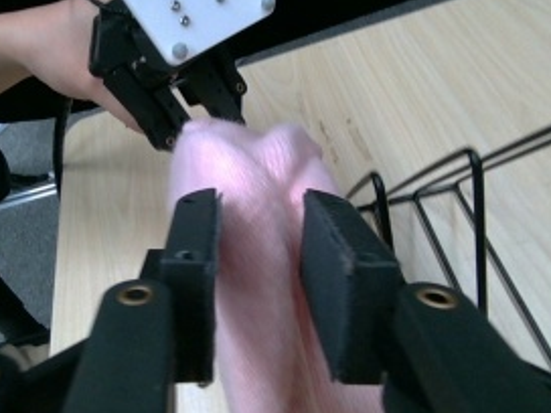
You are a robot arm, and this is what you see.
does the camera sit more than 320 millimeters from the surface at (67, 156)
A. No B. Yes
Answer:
B.
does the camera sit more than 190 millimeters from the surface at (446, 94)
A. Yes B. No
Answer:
A.
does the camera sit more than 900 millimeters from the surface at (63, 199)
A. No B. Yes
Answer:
A.
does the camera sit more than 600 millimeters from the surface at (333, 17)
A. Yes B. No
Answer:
A.
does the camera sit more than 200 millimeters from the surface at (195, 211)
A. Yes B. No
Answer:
B.
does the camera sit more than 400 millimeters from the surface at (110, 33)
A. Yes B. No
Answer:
B.
